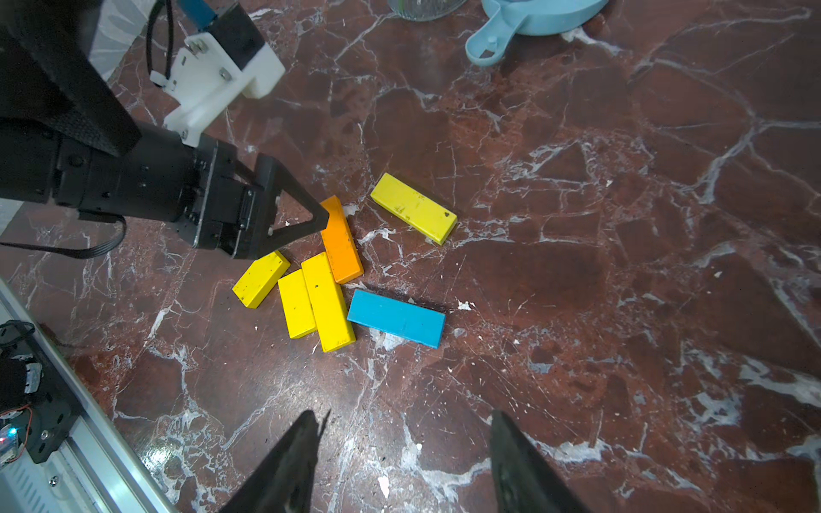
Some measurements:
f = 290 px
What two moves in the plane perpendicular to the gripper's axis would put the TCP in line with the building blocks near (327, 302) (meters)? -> You'd move 0.074 m left and 0.077 m down.
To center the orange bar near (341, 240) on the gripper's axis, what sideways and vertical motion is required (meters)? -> The gripper should go 0.064 m left and 0.031 m down.
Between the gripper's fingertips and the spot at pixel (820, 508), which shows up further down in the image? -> In the image, the spot at pixel (820, 508) appears further down.
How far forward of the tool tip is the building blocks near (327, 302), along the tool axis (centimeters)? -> Around 17.5 cm forward.
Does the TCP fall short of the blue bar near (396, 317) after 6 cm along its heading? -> Yes
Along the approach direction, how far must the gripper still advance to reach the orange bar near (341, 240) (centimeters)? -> 21.3 cm along the approach axis.
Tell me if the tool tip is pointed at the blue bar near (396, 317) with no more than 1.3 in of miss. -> No
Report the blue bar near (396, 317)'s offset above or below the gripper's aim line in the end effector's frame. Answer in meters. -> For the arm to point straight at the blue bar near (396, 317), its up/down shift in the gripper frame is 0.078 m down.
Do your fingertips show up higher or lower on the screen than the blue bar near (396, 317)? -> In the 2D image, the fingertips appear lower than the blue bar near (396, 317).
